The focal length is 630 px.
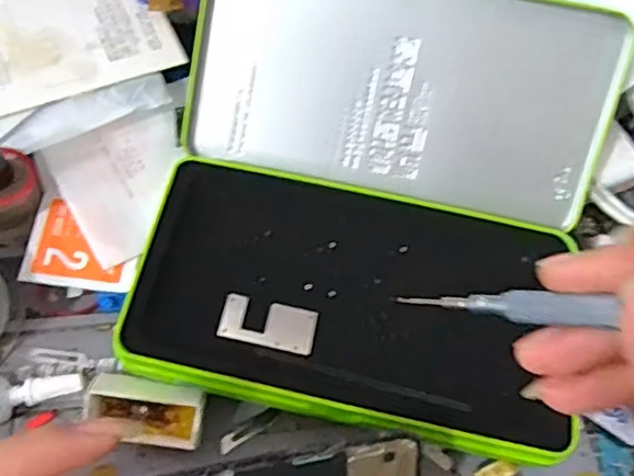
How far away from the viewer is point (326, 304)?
27.8cm

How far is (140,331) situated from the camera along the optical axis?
25.5cm

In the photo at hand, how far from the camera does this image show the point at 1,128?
28.2 centimetres

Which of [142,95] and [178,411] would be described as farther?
[142,95]

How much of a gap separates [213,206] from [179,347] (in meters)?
0.07

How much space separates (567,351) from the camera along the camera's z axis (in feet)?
0.63

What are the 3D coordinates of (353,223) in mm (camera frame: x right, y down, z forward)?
(17, -7, 299)

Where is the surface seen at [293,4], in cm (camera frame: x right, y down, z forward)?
(-1.1, -10.9, 29.2)

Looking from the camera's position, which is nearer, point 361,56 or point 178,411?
point 178,411

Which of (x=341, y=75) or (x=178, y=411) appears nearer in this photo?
(x=178, y=411)

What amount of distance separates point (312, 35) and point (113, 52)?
0.339 feet

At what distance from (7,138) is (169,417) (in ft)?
0.49

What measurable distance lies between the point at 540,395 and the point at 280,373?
0.346 feet

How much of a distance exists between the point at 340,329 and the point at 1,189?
163 millimetres

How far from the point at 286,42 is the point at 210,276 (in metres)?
0.12

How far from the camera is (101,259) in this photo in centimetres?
28.0

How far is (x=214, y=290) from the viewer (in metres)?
0.27

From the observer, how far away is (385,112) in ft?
0.99

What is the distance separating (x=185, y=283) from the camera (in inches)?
10.62

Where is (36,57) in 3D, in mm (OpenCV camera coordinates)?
(-139, -90, 300)

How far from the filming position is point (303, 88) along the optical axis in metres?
0.30
